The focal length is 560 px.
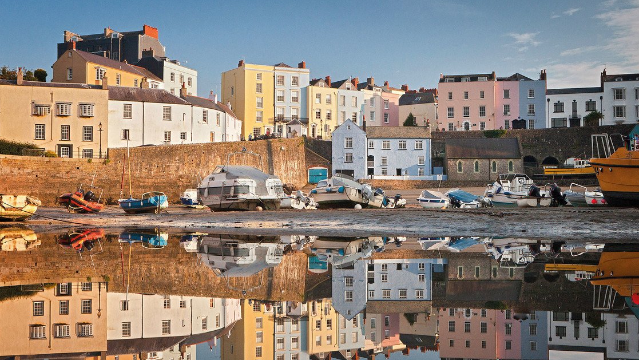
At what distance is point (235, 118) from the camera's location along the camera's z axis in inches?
2578

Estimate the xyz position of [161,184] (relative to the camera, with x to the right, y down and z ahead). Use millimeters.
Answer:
(-12472, 360, 44366)

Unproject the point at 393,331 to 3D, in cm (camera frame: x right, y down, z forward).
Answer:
(78, 159, 593)

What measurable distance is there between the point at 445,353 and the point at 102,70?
2270 inches

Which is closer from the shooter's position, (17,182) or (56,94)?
(17,182)

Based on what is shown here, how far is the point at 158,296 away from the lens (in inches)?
316

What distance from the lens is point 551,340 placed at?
5635mm

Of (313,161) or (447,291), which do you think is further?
(313,161)

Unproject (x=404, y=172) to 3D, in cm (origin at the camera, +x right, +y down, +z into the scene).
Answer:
(928, -82, 6170)

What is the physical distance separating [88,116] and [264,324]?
44711 millimetres

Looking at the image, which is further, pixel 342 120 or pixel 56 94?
pixel 342 120

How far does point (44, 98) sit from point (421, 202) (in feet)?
102

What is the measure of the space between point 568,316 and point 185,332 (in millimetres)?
4277

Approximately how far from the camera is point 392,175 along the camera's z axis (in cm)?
6167

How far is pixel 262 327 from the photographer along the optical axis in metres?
6.12

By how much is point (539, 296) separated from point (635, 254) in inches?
222

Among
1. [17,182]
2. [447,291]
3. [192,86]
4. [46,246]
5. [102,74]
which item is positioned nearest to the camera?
[447,291]

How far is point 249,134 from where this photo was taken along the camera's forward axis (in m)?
72.5

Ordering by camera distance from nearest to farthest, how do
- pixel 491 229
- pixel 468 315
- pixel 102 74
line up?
1. pixel 468 315
2. pixel 491 229
3. pixel 102 74

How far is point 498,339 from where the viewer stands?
553 centimetres

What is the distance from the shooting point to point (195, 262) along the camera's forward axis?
11405mm

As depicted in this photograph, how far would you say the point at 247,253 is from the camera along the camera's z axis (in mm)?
13201

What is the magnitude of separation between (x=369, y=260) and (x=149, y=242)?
7905 millimetres
